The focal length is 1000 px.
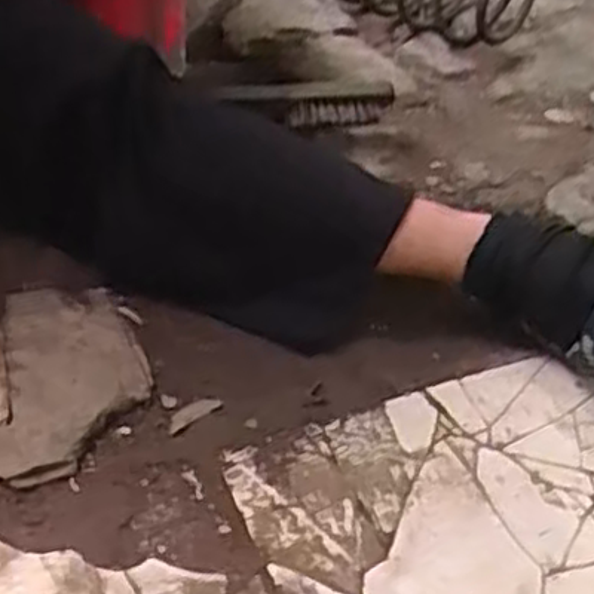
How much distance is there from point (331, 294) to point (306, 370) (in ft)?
0.235

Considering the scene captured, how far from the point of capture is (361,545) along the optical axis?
0.777 metres

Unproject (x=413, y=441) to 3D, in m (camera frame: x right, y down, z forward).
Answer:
(0.099, 0.124, 0.852)

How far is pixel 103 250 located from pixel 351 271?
0.907 feet

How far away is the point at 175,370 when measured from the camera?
887mm

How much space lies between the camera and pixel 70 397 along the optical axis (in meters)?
0.847

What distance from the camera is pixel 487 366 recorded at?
905 millimetres

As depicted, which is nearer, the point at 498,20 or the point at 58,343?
the point at 58,343

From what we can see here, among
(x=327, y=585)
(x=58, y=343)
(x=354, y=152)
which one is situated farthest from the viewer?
(x=354, y=152)

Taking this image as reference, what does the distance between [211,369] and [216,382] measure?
1.4cm

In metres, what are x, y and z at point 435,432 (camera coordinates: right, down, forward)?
(0.118, 0.116, 0.856)

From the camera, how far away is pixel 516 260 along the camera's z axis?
2.890ft

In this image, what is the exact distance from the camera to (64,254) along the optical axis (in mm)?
1014

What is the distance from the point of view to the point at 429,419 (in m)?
0.867

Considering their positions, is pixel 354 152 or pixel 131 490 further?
pixel 354 152

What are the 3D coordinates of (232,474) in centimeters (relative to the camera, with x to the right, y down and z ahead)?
(-5.4, 14.9, 82.4)

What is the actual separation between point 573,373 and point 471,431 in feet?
0.370

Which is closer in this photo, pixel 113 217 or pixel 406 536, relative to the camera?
pixel 406 536

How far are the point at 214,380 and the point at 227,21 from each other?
0.595 meters

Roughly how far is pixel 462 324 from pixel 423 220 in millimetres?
103

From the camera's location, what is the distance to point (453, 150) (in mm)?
1104

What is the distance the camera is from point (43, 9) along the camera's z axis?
88.0cm

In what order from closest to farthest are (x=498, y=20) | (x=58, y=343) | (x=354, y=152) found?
(x=58, y=343) → (x=354, y=152) → (x=498, y=20)
